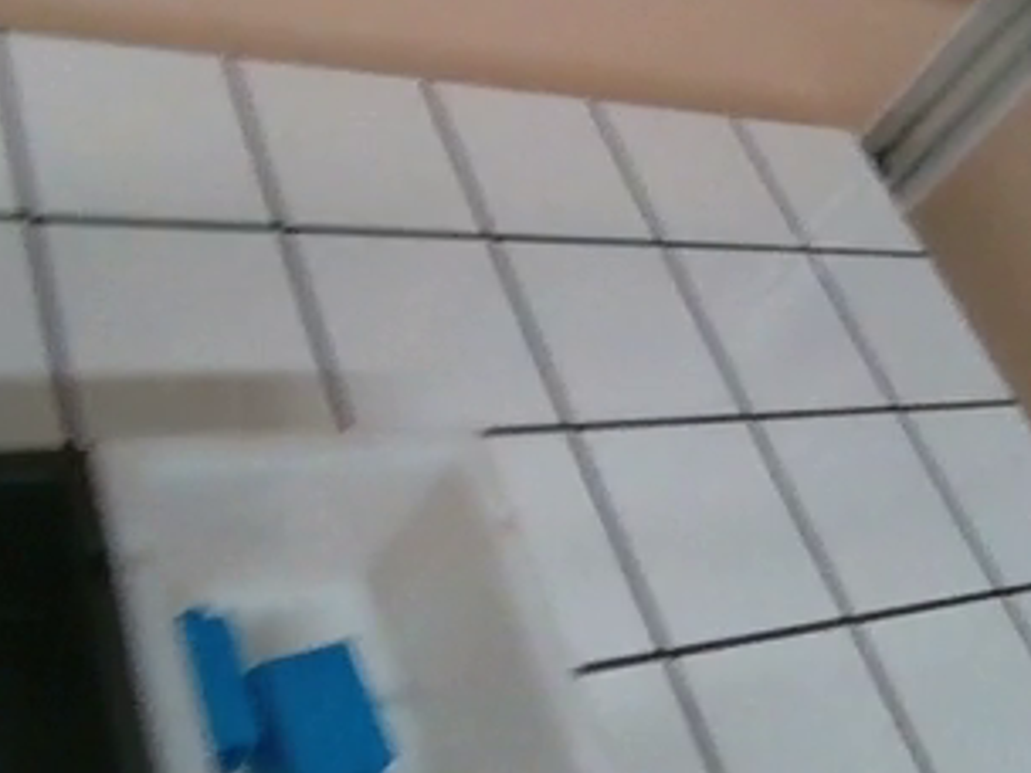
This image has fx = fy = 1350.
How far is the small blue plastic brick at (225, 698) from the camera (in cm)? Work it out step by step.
Actual size ≈ 4.4 cm
Endpoints: (204, 610), (242, 765)
Size in pixels = √((242 - 204)² + (765 - 610)²) = 160 px
Distance from the camera = focal length × actual size / size in pixels = 1350 × 4.4 / 160 = 37.1 cm
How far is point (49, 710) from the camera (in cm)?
35.5
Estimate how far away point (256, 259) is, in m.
0.524
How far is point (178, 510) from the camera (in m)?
0.371
